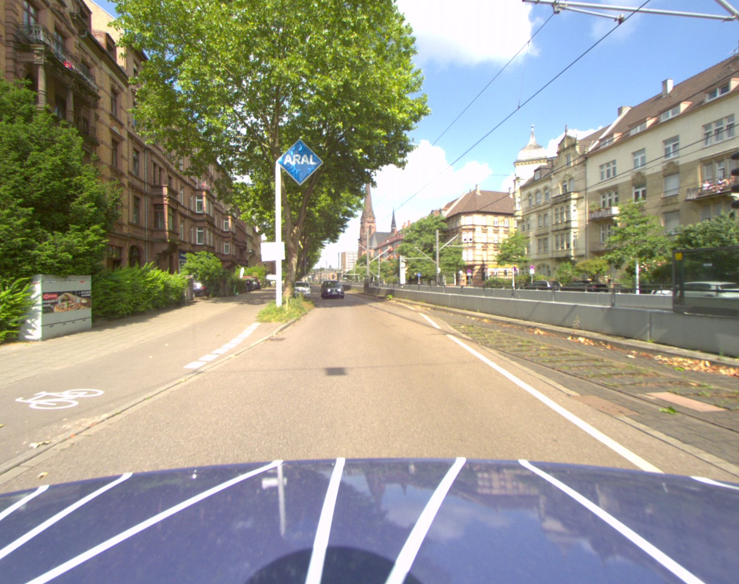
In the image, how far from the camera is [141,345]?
8614 millimetres

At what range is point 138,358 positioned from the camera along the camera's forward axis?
738cm

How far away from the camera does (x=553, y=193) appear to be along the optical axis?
50.1 metres

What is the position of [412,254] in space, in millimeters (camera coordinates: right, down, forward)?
(8625, -7942, 76340)

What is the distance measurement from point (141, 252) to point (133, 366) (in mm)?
24548

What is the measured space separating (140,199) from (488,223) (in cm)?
6672

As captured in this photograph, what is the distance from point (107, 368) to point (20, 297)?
3265 millimetres

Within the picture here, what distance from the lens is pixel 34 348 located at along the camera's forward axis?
7.64 meters

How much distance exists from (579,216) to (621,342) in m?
43.4

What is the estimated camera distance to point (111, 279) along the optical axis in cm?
1094

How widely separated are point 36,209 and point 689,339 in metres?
14.4

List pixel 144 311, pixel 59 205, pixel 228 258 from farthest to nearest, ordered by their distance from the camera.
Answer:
1. pixel 228 258
2. pixel 144 311
3. pixel 59 205

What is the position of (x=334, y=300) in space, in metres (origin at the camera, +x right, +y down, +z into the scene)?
(-2.95, 0.69, 27.95)

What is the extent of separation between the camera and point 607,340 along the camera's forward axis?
883 cm

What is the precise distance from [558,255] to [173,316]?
156ft

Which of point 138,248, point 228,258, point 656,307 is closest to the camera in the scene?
point 656,307

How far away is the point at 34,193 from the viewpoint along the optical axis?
7727mm

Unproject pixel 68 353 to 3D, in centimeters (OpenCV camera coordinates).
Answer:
(-673, 138, 743)

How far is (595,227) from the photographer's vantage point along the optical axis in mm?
43595

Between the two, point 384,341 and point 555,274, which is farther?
point 555,274

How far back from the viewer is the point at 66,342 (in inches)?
336

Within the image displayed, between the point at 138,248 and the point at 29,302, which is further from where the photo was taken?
the point at 138,248

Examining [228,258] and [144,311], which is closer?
[144,311]
